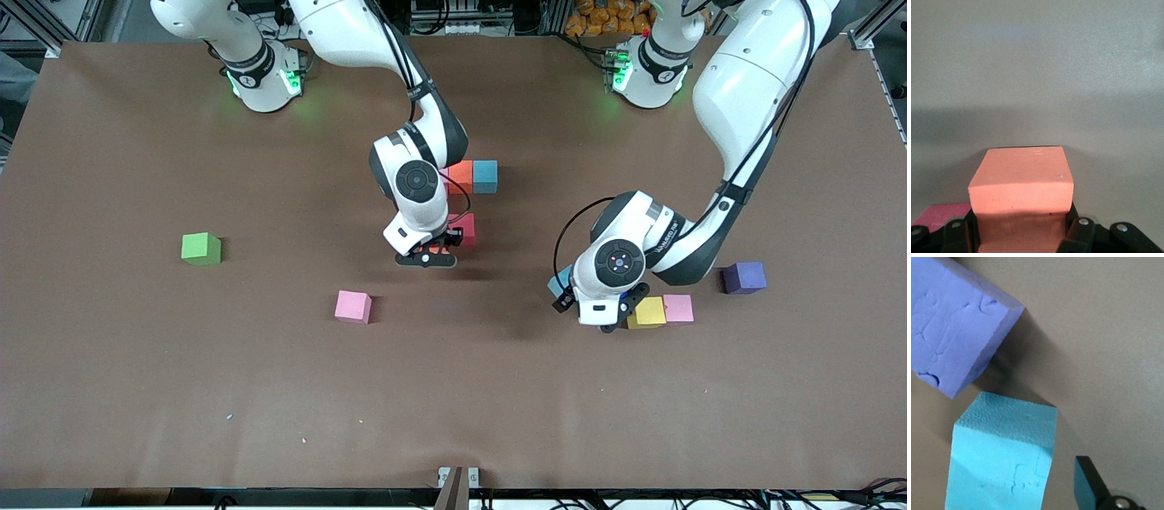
Q: How far from the tips of my gripper is the light blue block at (x=1001, y=470), in inches?
A: 0.2 in
